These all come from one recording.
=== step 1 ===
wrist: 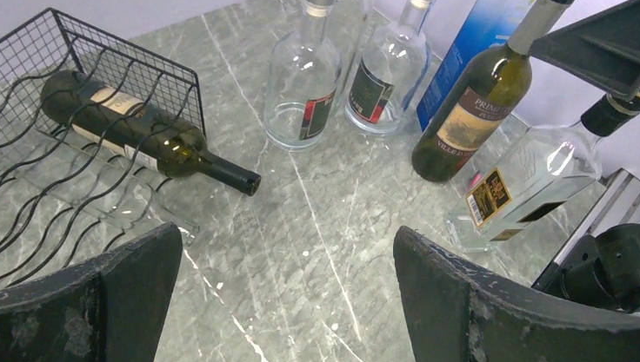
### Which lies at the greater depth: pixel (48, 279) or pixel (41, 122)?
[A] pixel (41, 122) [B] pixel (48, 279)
A

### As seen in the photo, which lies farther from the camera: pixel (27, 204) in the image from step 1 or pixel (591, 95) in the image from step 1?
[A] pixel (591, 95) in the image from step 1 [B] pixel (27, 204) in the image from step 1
A

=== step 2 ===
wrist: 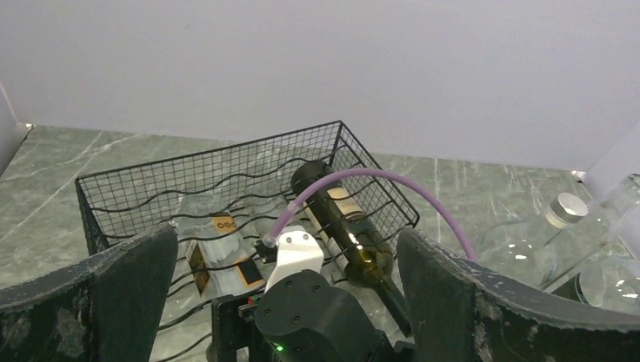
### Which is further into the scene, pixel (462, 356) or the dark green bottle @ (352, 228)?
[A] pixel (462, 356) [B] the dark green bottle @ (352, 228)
B

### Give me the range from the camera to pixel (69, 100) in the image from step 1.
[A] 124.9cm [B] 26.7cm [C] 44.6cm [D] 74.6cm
C

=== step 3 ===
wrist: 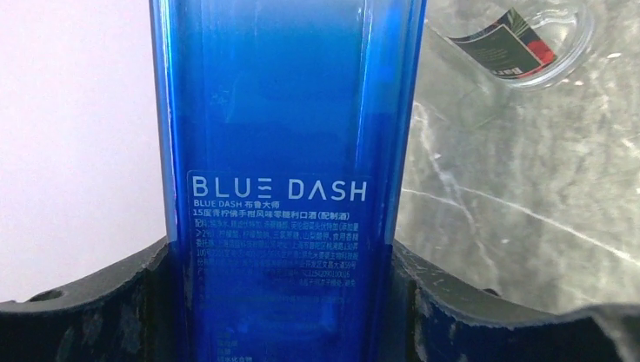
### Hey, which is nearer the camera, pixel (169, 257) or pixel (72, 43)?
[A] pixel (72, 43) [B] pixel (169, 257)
B

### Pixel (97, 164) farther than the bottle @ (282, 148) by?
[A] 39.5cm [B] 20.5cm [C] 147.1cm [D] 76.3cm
A

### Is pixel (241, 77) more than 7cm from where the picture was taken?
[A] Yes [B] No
A

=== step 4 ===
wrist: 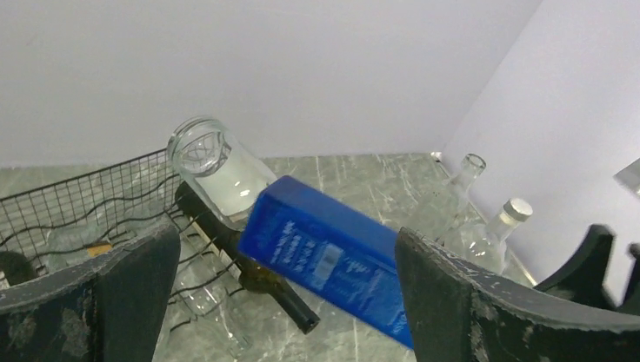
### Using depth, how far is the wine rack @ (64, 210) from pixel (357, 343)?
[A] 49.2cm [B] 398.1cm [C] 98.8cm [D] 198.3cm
A

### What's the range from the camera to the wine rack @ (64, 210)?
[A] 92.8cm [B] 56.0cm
B

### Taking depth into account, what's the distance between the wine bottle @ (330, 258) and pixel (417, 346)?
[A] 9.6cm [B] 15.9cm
B

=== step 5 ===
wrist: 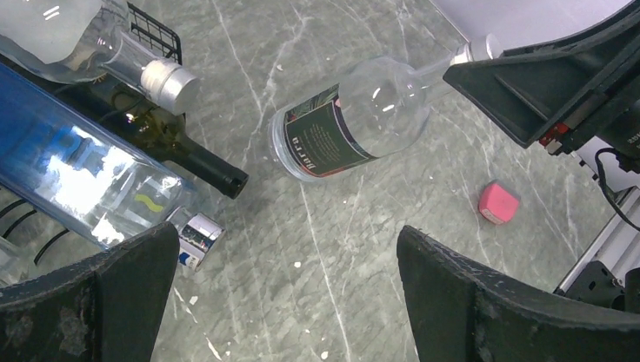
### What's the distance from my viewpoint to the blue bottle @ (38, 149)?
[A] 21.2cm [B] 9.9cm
A

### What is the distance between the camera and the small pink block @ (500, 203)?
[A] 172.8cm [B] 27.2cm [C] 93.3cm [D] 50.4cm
D

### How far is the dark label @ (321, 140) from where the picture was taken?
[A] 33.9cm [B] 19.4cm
A

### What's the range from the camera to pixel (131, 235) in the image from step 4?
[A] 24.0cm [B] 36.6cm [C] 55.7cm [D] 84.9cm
C

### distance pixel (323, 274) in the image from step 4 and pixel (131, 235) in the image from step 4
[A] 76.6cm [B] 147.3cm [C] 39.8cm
C

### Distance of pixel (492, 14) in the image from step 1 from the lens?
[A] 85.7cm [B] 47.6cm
B

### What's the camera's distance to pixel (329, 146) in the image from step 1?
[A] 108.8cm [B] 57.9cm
B

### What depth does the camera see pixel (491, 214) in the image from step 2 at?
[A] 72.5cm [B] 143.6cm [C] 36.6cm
A

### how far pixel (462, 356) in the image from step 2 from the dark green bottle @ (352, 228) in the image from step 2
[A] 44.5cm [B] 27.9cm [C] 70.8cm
A

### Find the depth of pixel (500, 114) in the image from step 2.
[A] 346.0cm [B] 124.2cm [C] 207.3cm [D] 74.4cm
D

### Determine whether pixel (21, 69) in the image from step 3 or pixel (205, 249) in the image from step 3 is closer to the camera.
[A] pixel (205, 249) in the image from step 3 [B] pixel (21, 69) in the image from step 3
A

